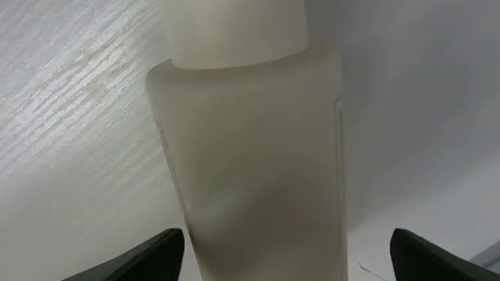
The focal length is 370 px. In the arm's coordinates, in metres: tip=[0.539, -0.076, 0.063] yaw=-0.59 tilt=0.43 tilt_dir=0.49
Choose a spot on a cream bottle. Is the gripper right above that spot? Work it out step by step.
Cream bottle: pixel (244, 96)
Spot straight below the gripper: (285, 235)
Gap right in the picture ≈ -0.014 m
Gap up in the picture ≈ 0.062 m
Picture right, in the arm's axes = (cos(yaw), sin(yaw)) = (cos(-0.59), sin(-0.59)) = (0.831, -0.556)
Picture up, in the arm's axes = (-sin(yaw), cos(yaw)) = (0.556, 0.831)
Move = gap right × picture right + gap up × picture up = -0.014 × (0.831, -0.556) + 0.062 × (0.556, 0.831) = (0.023, 0.059) m
Target = tip + move = (0.539, -0.076) + (0.023, 0.059) = (0.562, -0.017) m
Distance to move = √(0.023² + 0.059²) = 0.063 m
Lined up (within 0.02 m)? 0.063 ≥ 0.02, so no
